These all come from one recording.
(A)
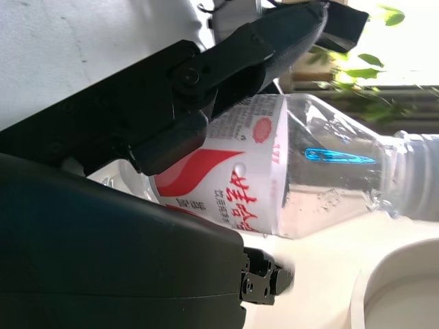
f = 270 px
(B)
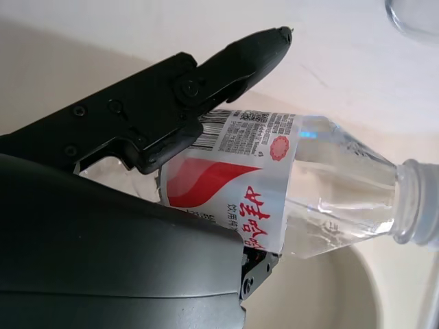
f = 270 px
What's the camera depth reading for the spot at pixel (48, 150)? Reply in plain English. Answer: Approximately 67 millimeters.
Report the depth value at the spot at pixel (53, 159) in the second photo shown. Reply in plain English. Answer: Its depth is about 67 millimeters.
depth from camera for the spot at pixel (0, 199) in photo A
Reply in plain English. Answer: Depth: 45 millimeters.
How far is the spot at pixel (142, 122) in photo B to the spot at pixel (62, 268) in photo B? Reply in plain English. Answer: That's roughly 42 millimeters.
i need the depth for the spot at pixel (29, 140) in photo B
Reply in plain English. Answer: I'd say 65 millimeters.
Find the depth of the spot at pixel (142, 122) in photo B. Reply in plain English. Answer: 78 millimeters from the camera.
